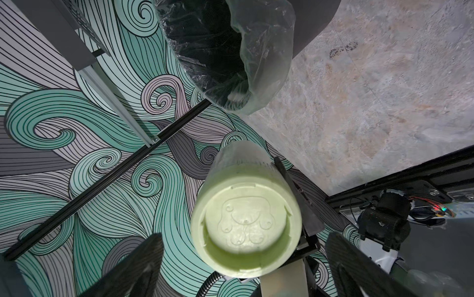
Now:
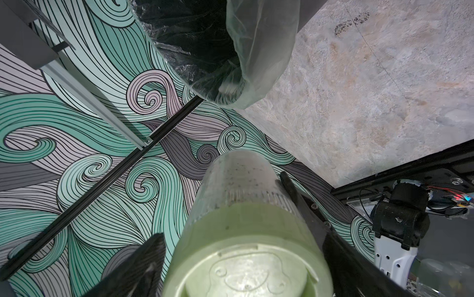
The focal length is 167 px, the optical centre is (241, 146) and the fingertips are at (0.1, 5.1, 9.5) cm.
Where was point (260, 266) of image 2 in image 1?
[255, 206]
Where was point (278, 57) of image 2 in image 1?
[277, 77]
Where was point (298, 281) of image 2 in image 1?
[280, 221]
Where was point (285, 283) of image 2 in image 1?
[271, 221]
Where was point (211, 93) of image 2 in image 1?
[221, 99]
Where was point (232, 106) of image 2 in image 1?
[238, 112]
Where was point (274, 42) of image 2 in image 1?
[274, 67]
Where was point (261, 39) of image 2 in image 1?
[264, 65]
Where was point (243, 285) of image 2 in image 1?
[243, 220]
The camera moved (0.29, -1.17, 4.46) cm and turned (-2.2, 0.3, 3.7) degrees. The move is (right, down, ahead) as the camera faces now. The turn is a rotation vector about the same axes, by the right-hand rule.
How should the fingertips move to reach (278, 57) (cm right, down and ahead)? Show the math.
Same point in image 1: (277, 77)
Lens distortion: small
With the camera's turn undone = (277, 77) rotated by (2.2, -0.3, -3.7) degrees = (272, 67)
Shift in y = 67 - 57 = 10 px
Pixels from centre = 67 - 146 = -79 px
Depth = (focal length × move down - pixels from centre × move ahead) / shift = (167 × (-1.17) - (-79) × 4.46) / 10 = (-195.39 - (-352.34)) / 10 = 156.95 / 10 = 15.7 cm
Right of the camera ≈ 3.5 cm
Down from the camera ≈ -7.8 cm
Offset = (right, down, depth) - fingertips = (3.5, -7.8, 15.7) - (0.1, 5.1, 9.5) = (3.4, -12.9, 6.2) cm
Would the fingertips close on that exact spot? no
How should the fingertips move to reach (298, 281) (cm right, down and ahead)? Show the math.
Same point in image 1: (280, 221)
Lens distortion: small
With the camera's turn undone = (280, 221) rotated by (2.2, -0.3, -3.7) degrees = (283, 211)
Shift in y = 211 - 281 = -70 px
Pixels from centre = 211 - 146 = 65 px
Depth = (focal length × move down - pixels from centre × move ahead) / shift = (167 × (-1.17) - 65 × 4.46) / (-70) = (-195.39 - 289.9) / (-70) = -485.29 / (-70) = 6.9 cm
Right of the camera ≈ 2.4 cm
Down from the camera ≈ 5.2 cm
Offset = (right, down, depth) - fingertips = (2.4, 5.2, 6.9) - (0.1, 5.1, 9.5) = (2.3, 0.1, -2.6) cm
Would the fingertips close on that exact spot? maybe
